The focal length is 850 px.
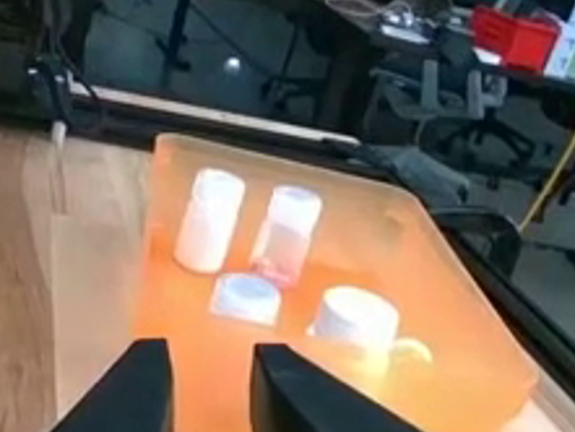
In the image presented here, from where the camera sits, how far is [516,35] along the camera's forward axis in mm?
2748

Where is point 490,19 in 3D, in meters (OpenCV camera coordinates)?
(0.629, -0.625, 2.844)

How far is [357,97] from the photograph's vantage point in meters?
2.916

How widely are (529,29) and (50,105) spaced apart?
7.466 feet

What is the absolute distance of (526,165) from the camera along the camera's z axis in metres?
3.796

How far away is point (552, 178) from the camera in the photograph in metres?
3.453

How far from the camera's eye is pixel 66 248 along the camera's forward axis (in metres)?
0.528

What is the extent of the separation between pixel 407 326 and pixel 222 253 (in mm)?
125

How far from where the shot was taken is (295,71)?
3395 mm

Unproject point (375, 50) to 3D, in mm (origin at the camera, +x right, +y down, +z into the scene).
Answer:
(268, -527, 2790)

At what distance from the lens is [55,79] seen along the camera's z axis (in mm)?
723

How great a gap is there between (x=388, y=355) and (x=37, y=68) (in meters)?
0.464

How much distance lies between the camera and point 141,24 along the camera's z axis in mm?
3333

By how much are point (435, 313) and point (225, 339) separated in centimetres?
18.5

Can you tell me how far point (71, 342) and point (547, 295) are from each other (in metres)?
2.955

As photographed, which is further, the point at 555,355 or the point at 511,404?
the point at 555,355

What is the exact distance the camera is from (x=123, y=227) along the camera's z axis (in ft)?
1.923

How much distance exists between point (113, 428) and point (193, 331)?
0.957ft

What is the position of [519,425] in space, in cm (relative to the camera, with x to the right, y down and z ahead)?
(12.7, 11.8, 49.9)
